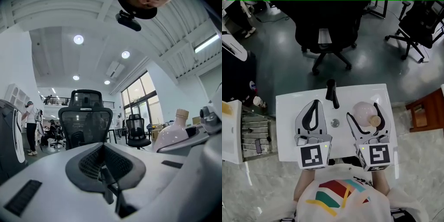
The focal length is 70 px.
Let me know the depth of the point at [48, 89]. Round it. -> around 454 cm
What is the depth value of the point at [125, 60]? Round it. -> around 453 cm
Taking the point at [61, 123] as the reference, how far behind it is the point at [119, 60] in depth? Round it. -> around 399 cm
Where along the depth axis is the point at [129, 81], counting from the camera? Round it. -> around 594 cm
